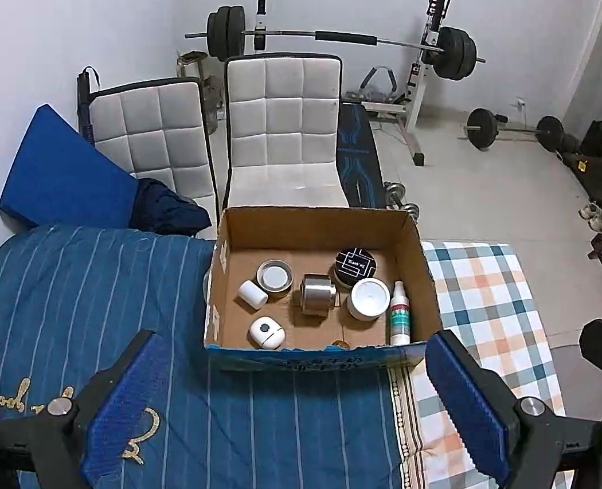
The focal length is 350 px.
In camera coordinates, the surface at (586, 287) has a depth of 150.0 centimetres.
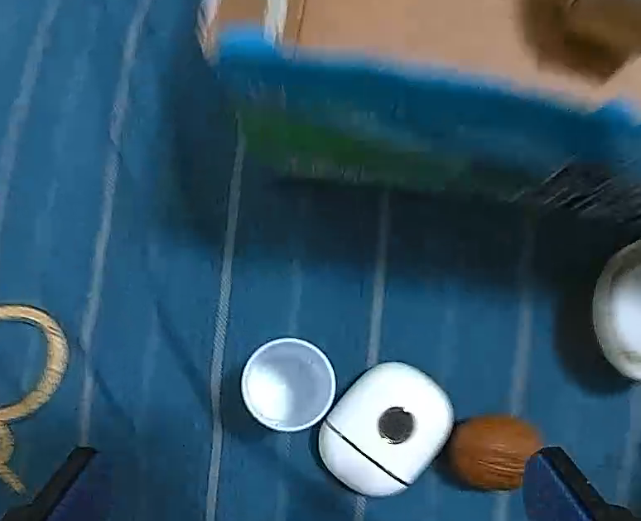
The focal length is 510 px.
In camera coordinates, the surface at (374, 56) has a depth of 22.3 centimetres.
